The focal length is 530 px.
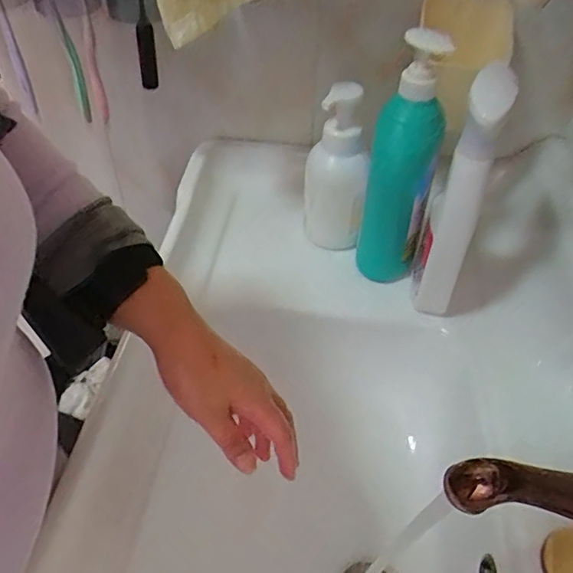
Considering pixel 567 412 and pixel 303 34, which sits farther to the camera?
pixel 303 34

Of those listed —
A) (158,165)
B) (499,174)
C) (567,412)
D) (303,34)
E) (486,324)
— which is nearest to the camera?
(567,412)

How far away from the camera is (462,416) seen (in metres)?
0.56

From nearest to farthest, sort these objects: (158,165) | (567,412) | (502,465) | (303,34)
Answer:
(502,465), (567,412), (303,34), (158,165)

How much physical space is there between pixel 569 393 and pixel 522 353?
55 mm

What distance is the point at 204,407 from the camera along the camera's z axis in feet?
1.25

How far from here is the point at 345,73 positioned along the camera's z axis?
0.67 m

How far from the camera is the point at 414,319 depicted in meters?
0.59

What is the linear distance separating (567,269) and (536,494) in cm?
31.2

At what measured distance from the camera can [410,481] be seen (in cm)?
56.7

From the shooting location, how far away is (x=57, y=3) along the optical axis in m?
0.59

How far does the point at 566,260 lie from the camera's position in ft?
1.83

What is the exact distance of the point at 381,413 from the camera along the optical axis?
1.975ft

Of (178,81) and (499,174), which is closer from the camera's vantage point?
(499,174)

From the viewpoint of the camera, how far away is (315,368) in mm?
647

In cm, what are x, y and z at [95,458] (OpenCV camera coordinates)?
(-16.3, 14.7, 45.6)

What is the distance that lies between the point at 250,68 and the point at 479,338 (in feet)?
1.54

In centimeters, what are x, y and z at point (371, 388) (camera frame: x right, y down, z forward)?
(9.6, 11.6, 60.7)

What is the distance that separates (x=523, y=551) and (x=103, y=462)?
1.181 ft

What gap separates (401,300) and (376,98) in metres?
0.23

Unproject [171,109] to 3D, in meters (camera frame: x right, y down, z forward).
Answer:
(-0.164, -0.250, 0.758)

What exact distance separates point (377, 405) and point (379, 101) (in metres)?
0.34
